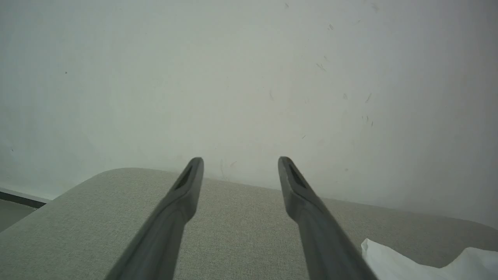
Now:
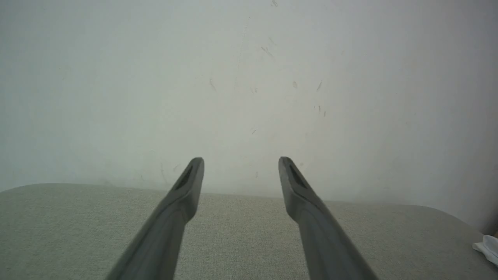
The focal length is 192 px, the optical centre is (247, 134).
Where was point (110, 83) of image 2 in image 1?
[189, 92]
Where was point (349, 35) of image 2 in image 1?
[399, 53]
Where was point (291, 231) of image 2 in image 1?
[341, 221]
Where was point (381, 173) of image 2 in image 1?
[426, 185]
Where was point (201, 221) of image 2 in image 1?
[266, 205]
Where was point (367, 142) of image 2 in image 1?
[413, 153]
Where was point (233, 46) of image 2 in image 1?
[291, 63]
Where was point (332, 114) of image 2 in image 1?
[378, 125]
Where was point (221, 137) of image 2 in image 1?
[274, 139]
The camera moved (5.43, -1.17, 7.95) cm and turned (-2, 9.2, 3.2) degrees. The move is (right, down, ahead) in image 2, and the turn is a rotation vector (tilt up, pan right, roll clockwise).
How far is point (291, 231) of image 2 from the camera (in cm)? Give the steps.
Same point in image 1: (341, 221)
Lens distortion: small
Without the rotation = (341, 221) rotated by (2, -9.2, -3.2) degrees = (308, 204)
Disparity in y = 204 − 231 = -27 px
Pixels from centre = 204 − 134 = 70 px
Depth = (focal length × move down − pixels from centre × move ahead) / disparity = (192 × (-1.17) − 70 × 7.95) / (-27) = (-224.64 − 556.5) / (-27) = -781.14 / (-27) = 28.9 cm
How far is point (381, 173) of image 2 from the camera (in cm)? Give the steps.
Same point in image 1: (426, 185)
Lens distortion: too large to triangulate
Depth ≈ 56.5 cm
